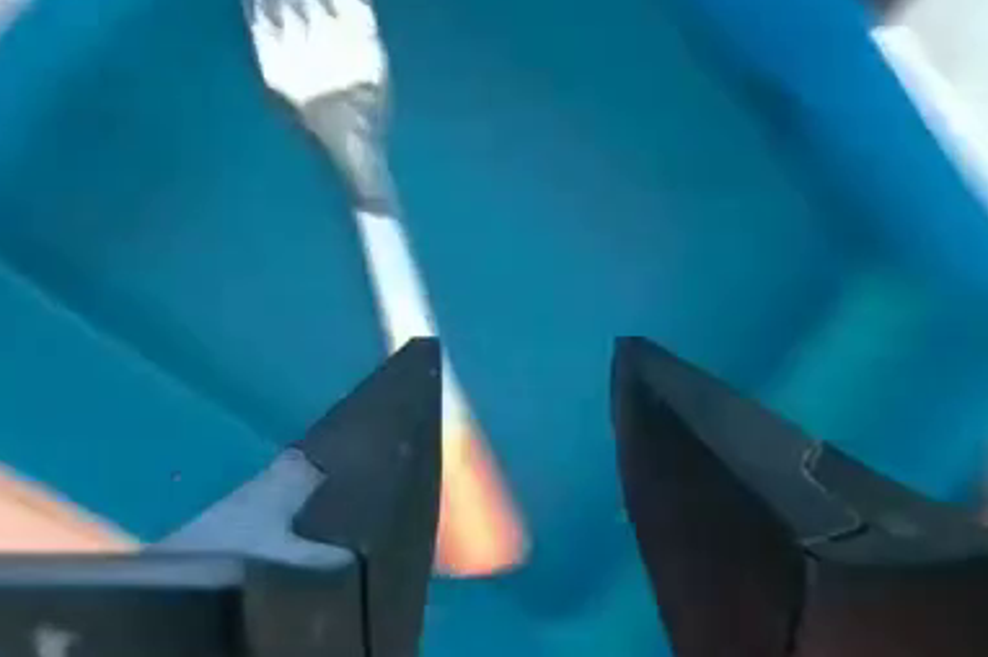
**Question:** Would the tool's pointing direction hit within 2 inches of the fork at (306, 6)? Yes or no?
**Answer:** No.

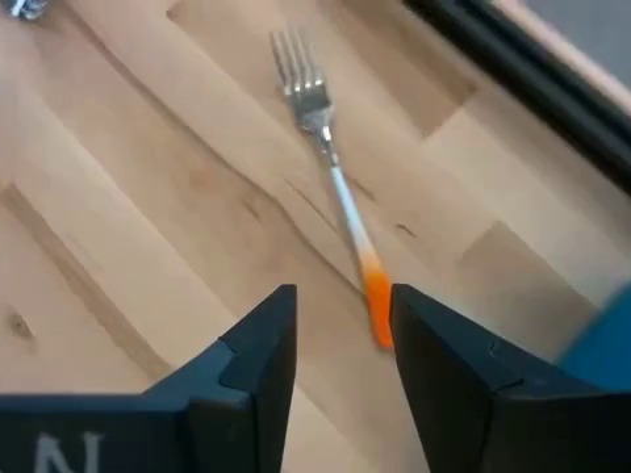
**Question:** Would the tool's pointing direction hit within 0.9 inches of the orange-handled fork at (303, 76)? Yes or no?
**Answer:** No.

